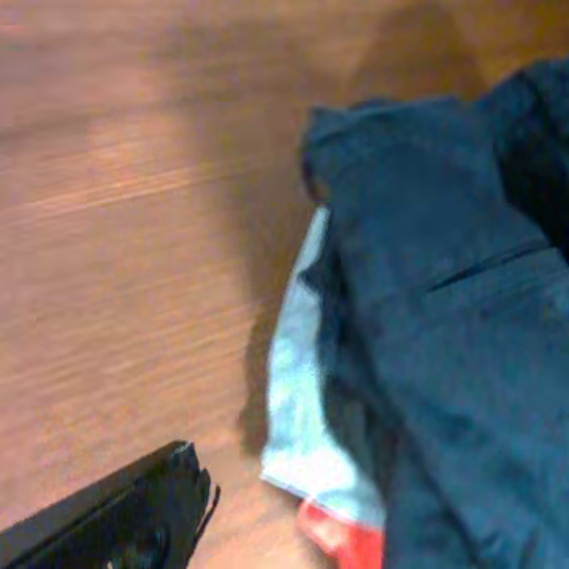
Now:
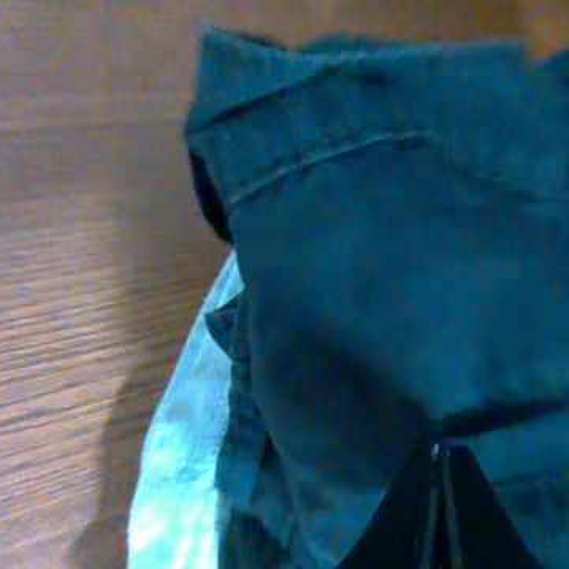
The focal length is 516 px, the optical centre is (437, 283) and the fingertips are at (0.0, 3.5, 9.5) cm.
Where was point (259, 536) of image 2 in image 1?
[341, 386]
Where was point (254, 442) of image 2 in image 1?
[332, 332]
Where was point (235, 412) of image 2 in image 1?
[322, 318]
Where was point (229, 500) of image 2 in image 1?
[323, 368]
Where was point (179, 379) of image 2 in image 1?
[285, 317]
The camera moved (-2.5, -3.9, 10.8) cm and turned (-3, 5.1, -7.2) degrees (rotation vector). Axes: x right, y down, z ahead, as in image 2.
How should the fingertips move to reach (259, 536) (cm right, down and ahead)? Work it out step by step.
Match in image 1: (341, 386)
Lens distortion: small
Corrected for the turn = (341, 386) rotated by (3, -5.1, 7.2) degrees = (283, 344)
Disparity in y = 344 - 536 = -192 px
Pixels from centre = 344 - 283 = 61 px
Depth = (focal length · move down - pixels from centre · move ahead) / disparity = (516 · (-3.9) - 61 · 10.8) / (-192) = (-2012.4 - 658.8) / (-192) = -2671.2 / (-192) = 13.9 cm
Right of the camera = (x - centre x) · depth / focal length = (259 - 437) · 13.9 / 516 = -4.8 cm
Down from the camera = (y - centre y) · depth / focal length = (536 - 283) · 13.9 / 516 = 6.8 cm
Offset = (right, down, depth) - fingertips = (-4.8, 6.8, 13.9) - (0.0, 3.5, 9.5) = (-4.8, 3.3, 4.4) cm
Between the fingers? no
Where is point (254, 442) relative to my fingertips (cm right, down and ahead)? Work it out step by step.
Match in image 1: (332, 332)
Lens distortion: small
Corrected for the turn = (332, 332) rotated by (3, -5.1, 7.2) degrees = (280, 289)
Disparity in y = 289 - 442 = -153 px
Pixels from centre = 289 - 283 = 6 px
Depth = (focal length · move down - pixels from centre · move ahead) / disparity = (516 · (-3.9) - 6 · 10.8) / (-153) = (-2012.4 - 64.8) / (-153) = -2077.2 / (-153) = 13.6 cm
Right of the camera = (x - centre x) · depth / focal length = (254 - 437) · 13.6 / 516 = -4.8 cm
Down from the camera = (y - centre y) · depth / focal length = (442 - 283) · 13.6 / 516 = 4.2 cm
Offset = (right, down, depth) - fingertips = (-4.8, 4.2, 13.6) - (0.0, 3.5, 9.5) = (-4.8, 0.7, 4.1) cm
Between the fingers? no
